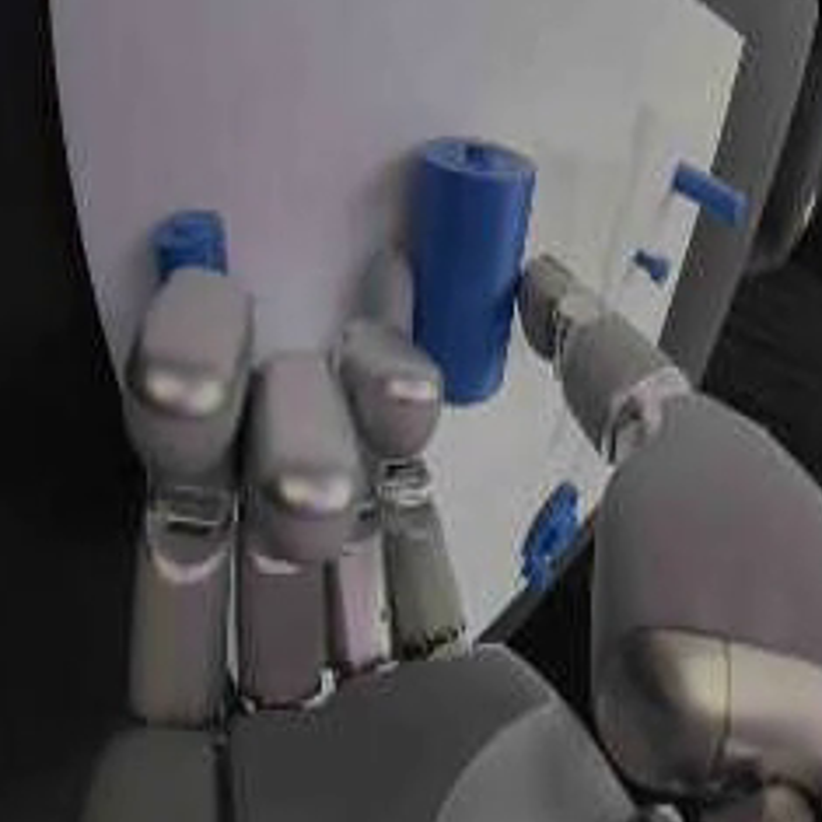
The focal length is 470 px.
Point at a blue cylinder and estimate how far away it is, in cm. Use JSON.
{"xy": [466, 197], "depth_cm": 11.9}
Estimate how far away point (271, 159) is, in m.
0.10
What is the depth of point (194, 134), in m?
0.08
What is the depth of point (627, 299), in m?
0.28
